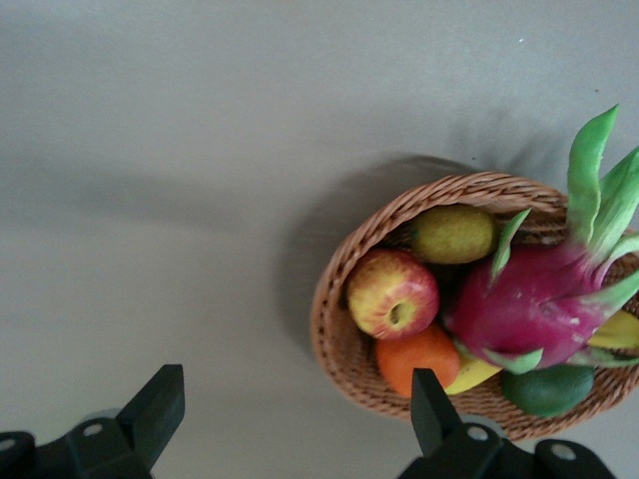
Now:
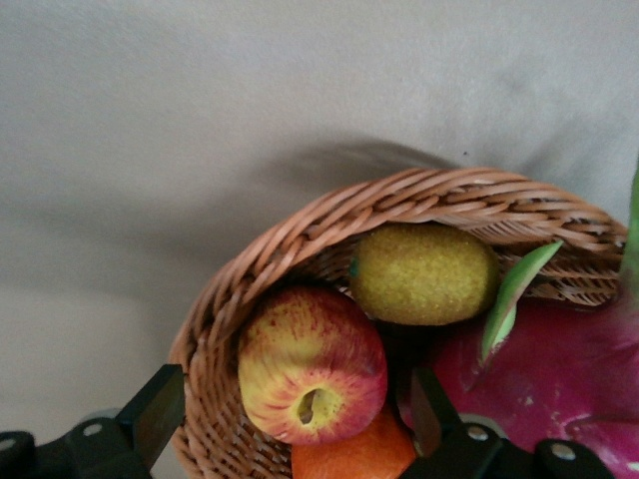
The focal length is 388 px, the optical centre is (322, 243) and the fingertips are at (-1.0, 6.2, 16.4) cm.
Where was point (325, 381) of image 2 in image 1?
[406, 297]
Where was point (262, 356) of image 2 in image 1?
[370, 286]
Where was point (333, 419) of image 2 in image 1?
[410, 321]
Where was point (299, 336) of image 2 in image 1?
[389, 273]
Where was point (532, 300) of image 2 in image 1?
[519, 244]
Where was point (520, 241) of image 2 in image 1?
[510, 210]
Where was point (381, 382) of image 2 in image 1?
[436, 296]
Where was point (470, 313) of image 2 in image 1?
[484, 253]
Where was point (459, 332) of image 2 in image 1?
[478, 266]
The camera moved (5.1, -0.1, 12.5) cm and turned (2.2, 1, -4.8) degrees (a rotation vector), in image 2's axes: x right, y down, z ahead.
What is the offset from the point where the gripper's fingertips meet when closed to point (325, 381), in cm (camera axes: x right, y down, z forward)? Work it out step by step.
Same point in image 1: (406, 297)
Lens distortion: small
With the camera's turn undone = (406, 297) rotated by (-2.2, -1, 4.8) degrees = (394, 319)
Parallax in x = 394 - 325 = 69 px
Pixels from centre = 394 - 322 = 72 px
Depth = (focal length * move right - pixels from centre * move ahead) / parallax = (388 * 5.1 - 72 * 12.5) / 69 = (1978.8 - 900) / 69 = 1078.8 / 69 = 15.6 cm
Right of the camera = (x - centre x) * depth / focal length = (325 - 322) * 15.6 / 388 = 0.1 cm
Down from the camera = (y - centre y) * depth / focal length = (381 - 243) * 15.6 / 388 = 5.5 cm
Offset = (right, down, depth) - fingertips = (0.1, 5.5, 15.6) - (-1.0, 6.2, 16.4) = (1.1, -0.7, -0.8) cm
Would the fingertips close on that exact spot? yes
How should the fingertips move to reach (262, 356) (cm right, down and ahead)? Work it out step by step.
Same point in image 1: (370, 286)
Lens distortion: small
With the camera's turn undone = (370, 286) rotated by (-2.2, -1, 4.8) degrees = (359, 305)
Parallax in x = 359 - 262 = 97 px
Pixels from centre = 359 - 322 = 37 px
Depth = (focal length * move right - pixels from centre * move ahead) / parallax = (388 * 5.1 - 37 * 12.5) / 97 = (1978.8 - 462.5) / 97 = 1516.3 / 97 = 15.6 cm
Right of the camera = (x - centre x) * depth / focal length = (262 - 322) * 15.6 / 388 = -2.4 cm
Down from the camera = (y - centre y) * depth / focal length = (356 - 243) * 15.6 / 388 = 4.5 cm
Offset = (right, down, depth) - fingertips = (-2.4, 4.5, 15.6) - (-1.0, 6.2, 16.4) = (-1.4, -1.7, -0.8) cm
Would the fingertips close on that exact spot? maybe
